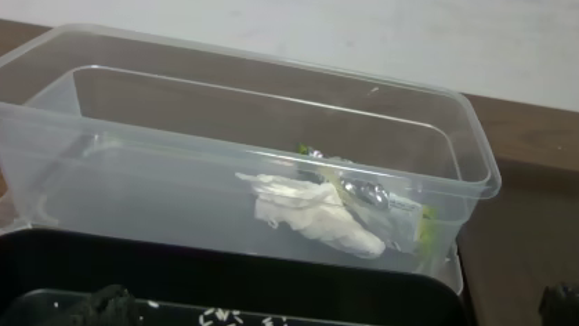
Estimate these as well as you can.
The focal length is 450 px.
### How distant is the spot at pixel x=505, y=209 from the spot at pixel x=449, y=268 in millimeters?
That's roughly 116 mm.

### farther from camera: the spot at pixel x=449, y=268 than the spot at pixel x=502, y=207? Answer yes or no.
no

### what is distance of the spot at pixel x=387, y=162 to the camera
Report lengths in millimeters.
About 385 mm.

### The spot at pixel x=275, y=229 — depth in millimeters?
Roughly 289 mm from the viewpoint.

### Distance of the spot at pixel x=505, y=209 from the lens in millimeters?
That's 387 mm.

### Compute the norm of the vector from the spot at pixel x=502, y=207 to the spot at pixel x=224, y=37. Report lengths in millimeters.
Straight line: 400 mm.

